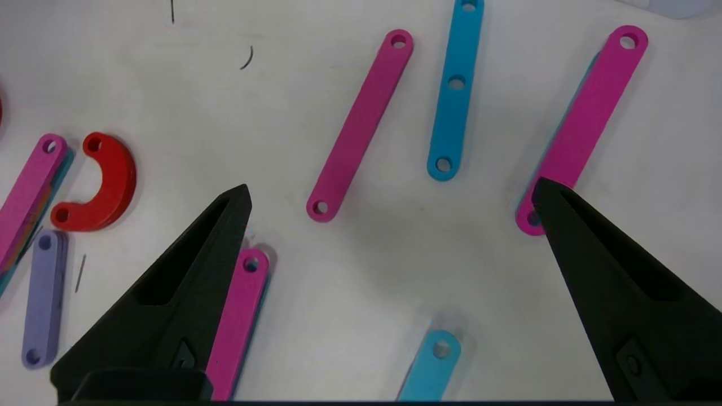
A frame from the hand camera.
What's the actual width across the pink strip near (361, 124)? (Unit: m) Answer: 0.020
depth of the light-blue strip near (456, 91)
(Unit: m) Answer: 0.215
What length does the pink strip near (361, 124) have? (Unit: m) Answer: 0.128
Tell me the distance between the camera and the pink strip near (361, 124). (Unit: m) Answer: 0.220
